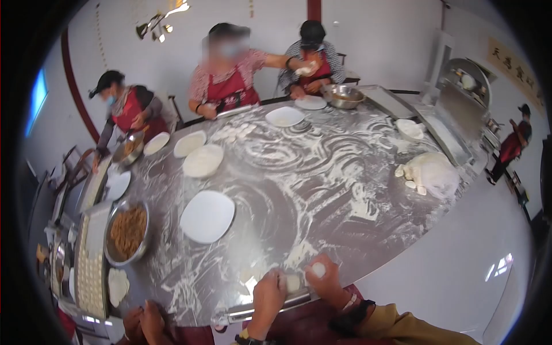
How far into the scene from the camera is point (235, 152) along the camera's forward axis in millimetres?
707

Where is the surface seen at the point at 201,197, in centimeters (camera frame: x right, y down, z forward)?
(-29.9, 6.6, 56.9)

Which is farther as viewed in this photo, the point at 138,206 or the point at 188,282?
the point at 138,206

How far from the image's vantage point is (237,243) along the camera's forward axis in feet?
1.54

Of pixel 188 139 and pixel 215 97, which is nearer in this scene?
pixel 188 139

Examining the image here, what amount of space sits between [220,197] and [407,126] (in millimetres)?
898

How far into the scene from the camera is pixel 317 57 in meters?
0.93

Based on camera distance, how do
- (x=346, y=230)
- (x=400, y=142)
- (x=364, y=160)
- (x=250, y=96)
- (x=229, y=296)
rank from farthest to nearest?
1. (x=250, y=96)
2. (x=400, y=142)
3. (x=364, y=160)
4. (x=346, y=230)
5. (x=229, y=296)

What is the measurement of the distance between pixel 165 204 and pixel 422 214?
952mm

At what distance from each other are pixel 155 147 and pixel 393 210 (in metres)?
1.16

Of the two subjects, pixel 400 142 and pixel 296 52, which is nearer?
pixel 400 142

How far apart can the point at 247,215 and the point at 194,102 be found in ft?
2.70

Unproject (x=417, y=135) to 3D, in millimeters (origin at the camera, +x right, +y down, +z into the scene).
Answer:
(655, -217, 681)

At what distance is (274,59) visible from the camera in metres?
0.81

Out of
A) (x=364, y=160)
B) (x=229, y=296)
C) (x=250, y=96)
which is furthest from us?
(x=250, y=96)

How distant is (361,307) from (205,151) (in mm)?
694

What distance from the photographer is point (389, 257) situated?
411mm

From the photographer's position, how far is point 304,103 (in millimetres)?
929

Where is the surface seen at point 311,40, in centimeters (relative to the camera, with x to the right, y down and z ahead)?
(14.4, -78.6, 76.3)

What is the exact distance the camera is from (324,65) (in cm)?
96.9

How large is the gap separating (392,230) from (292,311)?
401mm

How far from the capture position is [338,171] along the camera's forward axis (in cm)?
62.3

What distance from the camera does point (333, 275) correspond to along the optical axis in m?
0.31
